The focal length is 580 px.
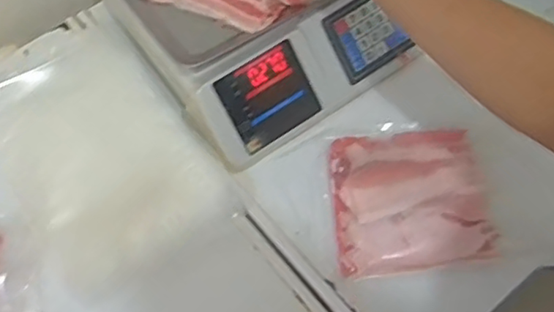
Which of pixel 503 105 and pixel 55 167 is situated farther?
pixel 55 167

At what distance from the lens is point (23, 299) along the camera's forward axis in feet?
2.02

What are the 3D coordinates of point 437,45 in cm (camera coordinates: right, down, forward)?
(15.1, -10.4, 55.7)

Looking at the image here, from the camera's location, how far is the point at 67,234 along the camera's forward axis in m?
0.66

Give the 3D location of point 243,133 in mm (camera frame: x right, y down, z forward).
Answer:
(-40, -26, 693)

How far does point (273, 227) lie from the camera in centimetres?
67.0

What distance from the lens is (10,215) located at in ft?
2.21

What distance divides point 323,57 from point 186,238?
27.4 centimetres

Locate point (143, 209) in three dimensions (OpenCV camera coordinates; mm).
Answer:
(-155, 63, 675)

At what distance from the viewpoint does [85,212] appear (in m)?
0.67

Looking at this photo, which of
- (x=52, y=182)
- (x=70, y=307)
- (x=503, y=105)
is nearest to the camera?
(x=503, y=105)

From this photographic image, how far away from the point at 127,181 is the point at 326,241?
244mm

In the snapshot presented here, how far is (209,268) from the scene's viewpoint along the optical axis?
0.65 m

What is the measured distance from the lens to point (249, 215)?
67.5 centimetres

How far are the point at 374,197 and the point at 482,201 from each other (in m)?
0.13

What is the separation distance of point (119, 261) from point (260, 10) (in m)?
0.33

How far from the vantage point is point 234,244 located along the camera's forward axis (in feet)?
2.16

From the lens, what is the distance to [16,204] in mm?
684

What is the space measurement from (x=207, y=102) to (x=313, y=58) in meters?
0.14

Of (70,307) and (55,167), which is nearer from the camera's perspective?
(70,307)

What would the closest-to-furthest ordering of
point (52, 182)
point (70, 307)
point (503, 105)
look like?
point (503, 105) < point (70, 307) < point (52, 182)

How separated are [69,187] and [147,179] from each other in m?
0.09
